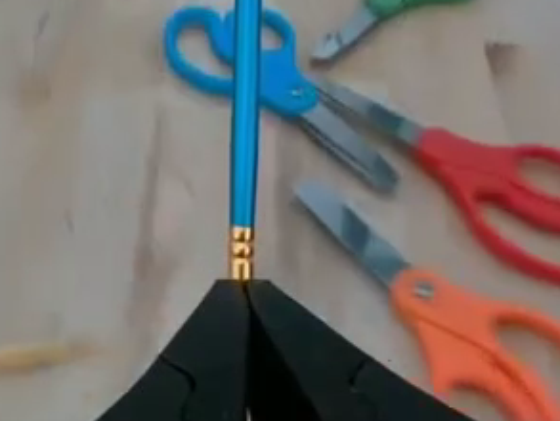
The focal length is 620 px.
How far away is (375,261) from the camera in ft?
0.712

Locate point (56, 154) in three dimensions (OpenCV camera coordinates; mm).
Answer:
(-87, -22, 230)

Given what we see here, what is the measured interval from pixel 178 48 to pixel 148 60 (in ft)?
0.051

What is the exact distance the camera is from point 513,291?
0.225 meters

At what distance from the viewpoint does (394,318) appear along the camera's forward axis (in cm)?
21.2

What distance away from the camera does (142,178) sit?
0.751 ft

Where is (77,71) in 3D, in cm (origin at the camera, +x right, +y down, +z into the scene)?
(-8.8, -6.0, 25.7)

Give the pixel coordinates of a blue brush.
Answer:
[243, 52]

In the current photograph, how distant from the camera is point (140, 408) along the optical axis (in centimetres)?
6.2

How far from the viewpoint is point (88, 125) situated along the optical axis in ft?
0.789

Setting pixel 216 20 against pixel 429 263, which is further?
pixel 216 20

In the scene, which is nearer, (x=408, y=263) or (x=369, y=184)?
(x=408, y=263)

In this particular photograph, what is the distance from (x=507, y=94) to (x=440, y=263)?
0.099m

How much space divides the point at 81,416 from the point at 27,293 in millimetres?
45

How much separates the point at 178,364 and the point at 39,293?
0.140m

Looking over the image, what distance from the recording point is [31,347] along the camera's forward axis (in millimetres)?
185

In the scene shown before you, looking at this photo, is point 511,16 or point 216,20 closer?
point 216,20

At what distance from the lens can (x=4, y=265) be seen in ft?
0.655
